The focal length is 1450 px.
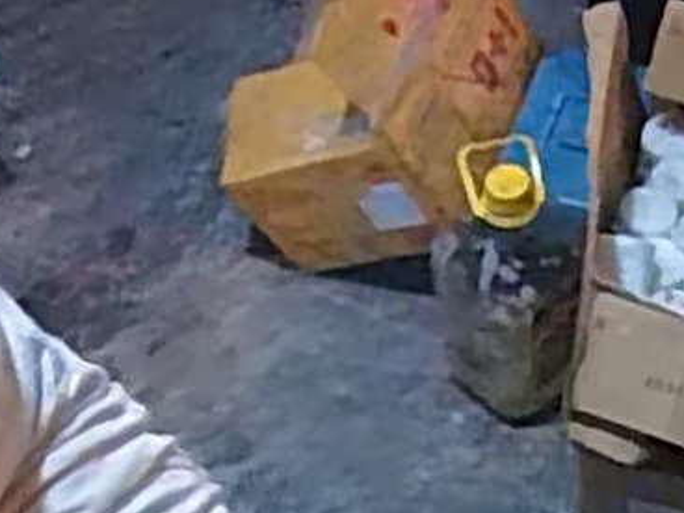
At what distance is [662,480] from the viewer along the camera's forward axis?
1.25 m

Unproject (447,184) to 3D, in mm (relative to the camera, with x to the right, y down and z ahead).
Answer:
(111, -76, 1537)

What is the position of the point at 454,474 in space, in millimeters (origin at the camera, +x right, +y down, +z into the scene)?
(121, 233, 1566)

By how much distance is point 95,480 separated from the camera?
39.1cm

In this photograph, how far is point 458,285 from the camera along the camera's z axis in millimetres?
1519

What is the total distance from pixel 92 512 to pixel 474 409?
1217mm

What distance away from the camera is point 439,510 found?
1.56m

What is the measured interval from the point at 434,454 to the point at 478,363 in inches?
4.51

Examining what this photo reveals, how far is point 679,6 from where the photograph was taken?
51.76 inches

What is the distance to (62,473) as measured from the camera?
387mm

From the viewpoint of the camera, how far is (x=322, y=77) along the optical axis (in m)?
1.53

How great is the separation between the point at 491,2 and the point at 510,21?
3.1 cm

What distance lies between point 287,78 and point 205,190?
0.28 meters

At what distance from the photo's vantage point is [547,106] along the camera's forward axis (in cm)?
165.2

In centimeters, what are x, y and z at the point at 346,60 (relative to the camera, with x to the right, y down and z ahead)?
(0.5, -21.2, 157.6)

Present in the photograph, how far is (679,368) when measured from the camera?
3.648 ft

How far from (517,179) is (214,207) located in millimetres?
479
